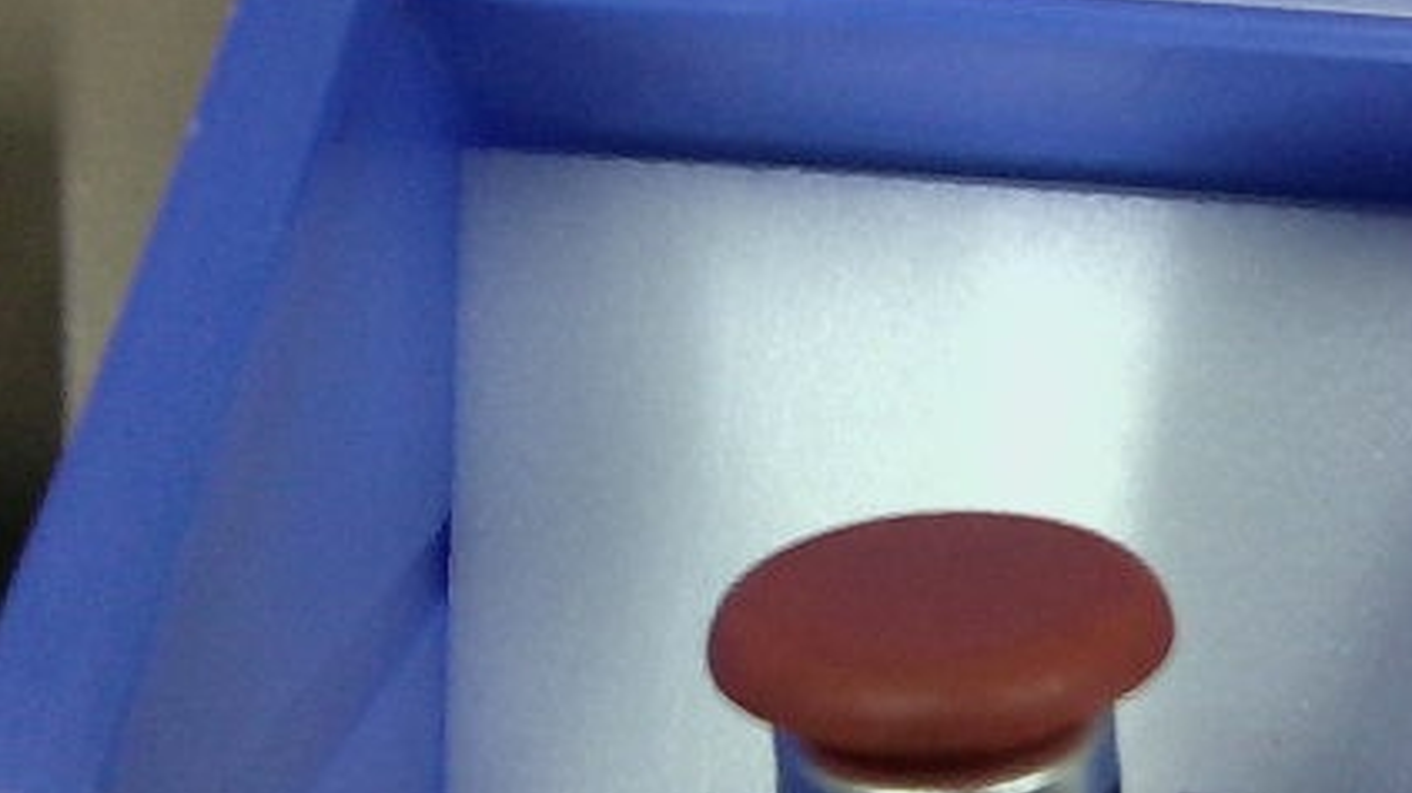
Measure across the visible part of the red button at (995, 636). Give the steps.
Actual size ≈ 4.0 cm
Opposite edges: (710, 662), (1173, 620)
Apparent size = √((1173 − 710)² + (662 − 620)²) = 465 px
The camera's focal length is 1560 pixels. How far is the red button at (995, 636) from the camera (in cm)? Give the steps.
Distance = focal length × actual size / apparent size = 1560 × 4.0 / 465 = 13.4 cm
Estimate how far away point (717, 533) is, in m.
0.221
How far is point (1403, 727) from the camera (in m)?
0.229
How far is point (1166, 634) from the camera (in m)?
0.136
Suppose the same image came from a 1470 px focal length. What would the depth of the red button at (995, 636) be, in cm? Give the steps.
Distance = focal length × actual size / apparent size = 1470 × 4.0 / 465 = 12.6 cm
